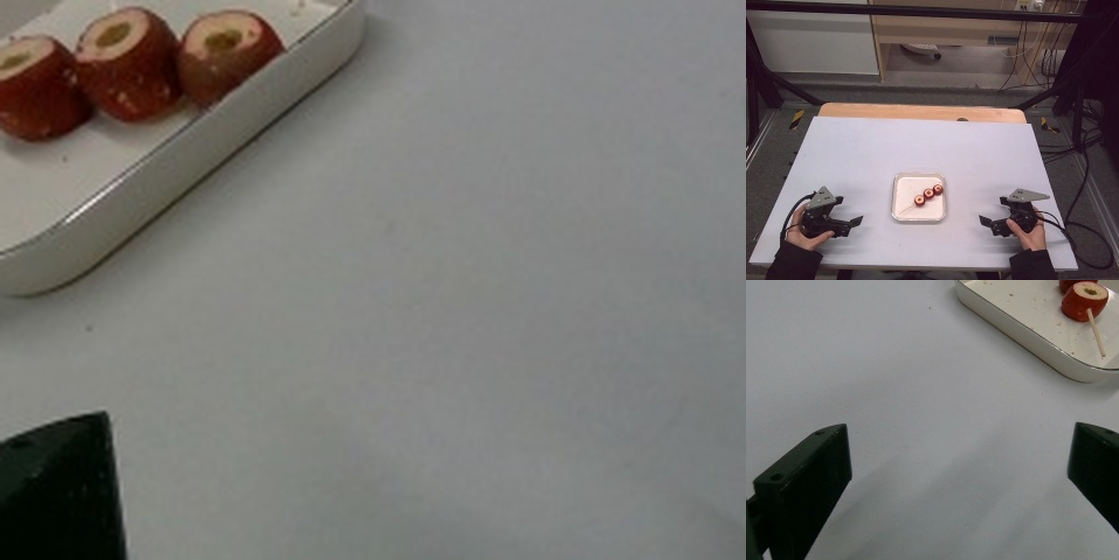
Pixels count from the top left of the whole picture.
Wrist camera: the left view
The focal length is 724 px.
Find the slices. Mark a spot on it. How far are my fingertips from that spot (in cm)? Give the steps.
Where the fingertips would meet: at (460, 425), depth ≈ 11.2 cm
Slices: at (124, 54), depth ≈ 19.8 cm
Forward = object depth - fingertip depth = 19.8 - 11.2 = 8.6 cm
Right of the fingertips ≈ -8.6 cm
Down from the fingertips ≈ -9.8 cm
Total distance = √(forward² + right² + down²) = √(8.6² + (-8.6)² + (-9.8)²) = 15.6 cm
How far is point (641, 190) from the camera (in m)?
0.159
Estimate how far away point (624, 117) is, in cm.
17.4
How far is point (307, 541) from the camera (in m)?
0.126
